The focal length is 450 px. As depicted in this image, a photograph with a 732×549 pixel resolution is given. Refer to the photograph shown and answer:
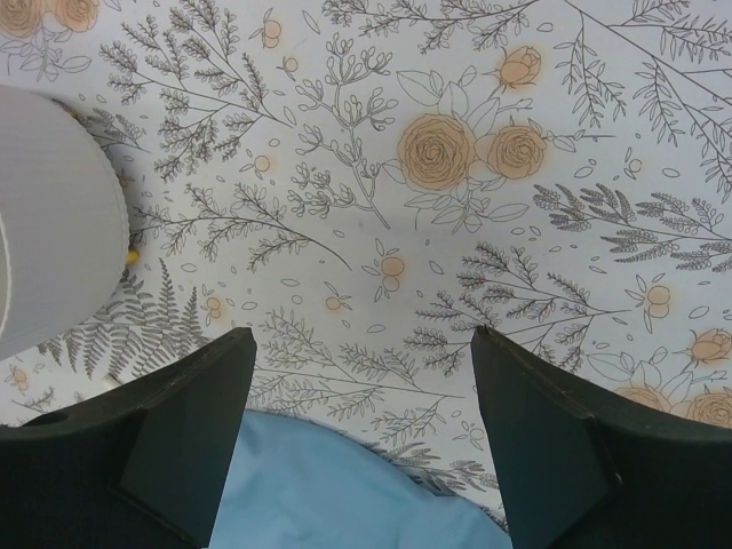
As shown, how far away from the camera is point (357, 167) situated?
244mm

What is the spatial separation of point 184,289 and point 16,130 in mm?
120

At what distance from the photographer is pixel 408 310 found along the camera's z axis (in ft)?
0.85

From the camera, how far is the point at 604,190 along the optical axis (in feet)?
0.73

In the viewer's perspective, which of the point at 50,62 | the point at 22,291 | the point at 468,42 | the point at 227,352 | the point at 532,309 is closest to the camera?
the point at 227,352

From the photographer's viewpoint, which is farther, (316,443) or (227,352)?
(316,443)

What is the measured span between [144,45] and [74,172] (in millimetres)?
85

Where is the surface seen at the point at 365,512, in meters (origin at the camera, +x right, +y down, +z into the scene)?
(-0.001, 0.150, 0.286)

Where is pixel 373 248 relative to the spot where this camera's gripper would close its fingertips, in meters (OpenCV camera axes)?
(0.005, -0.036, 0.104)

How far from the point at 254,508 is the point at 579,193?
275 mm

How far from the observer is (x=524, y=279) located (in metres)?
0.24

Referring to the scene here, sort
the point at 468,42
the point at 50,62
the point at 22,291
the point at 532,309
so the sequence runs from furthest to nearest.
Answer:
the point at 50,62, the point at 532,309, the point at 468,42, the point at 22,291

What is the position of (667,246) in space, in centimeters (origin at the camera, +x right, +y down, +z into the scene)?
(15.1, -1.7, 22.3)

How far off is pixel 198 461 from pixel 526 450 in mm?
75

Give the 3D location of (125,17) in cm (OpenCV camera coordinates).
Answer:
(-13.5, -14.7, 24.9)

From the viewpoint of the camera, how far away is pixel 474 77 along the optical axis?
221 millimetres

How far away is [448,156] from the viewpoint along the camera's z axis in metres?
0.23

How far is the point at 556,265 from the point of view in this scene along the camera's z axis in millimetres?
236

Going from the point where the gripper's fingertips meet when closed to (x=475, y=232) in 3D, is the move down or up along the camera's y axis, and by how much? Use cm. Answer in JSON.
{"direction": "up", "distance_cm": 4.4}

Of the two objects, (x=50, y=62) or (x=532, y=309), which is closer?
(x=532, y=309)

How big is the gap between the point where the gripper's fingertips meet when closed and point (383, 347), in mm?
120

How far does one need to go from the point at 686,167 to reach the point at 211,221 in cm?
25.3

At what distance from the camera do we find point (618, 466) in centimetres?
6.4

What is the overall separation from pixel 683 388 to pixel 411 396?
0.483 feet

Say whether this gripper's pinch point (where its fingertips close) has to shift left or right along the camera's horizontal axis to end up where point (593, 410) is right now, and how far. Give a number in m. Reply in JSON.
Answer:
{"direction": "right", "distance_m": 0.042}

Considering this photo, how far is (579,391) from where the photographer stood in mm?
90

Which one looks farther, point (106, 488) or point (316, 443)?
point (316, 443)
